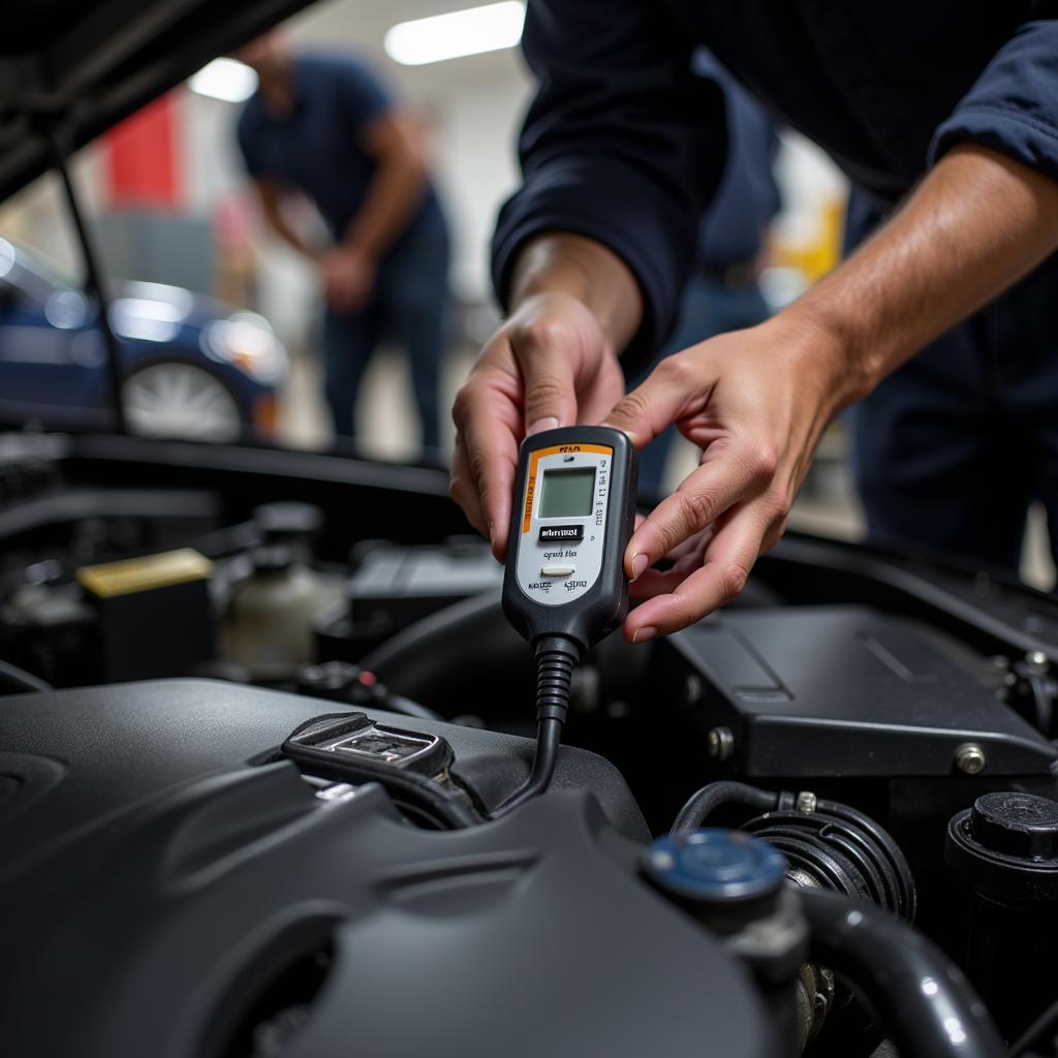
(1) From this photo, how wide is the handheld diagnostic scanner?
Solution: Roughly 61 mm
(2) how long is the handheld diagnostic scanner
Solution: Roughly 196 mm
(3) Between the blue cap located at (714,866) and the handheld diagnostic scanner located at (567,563), what's the distance?
Solution: Roughly 239 mm
(4) How far does the handheld diagnostic scanner lie from the point of view of this shot?
Solution: Roughly 851 mm
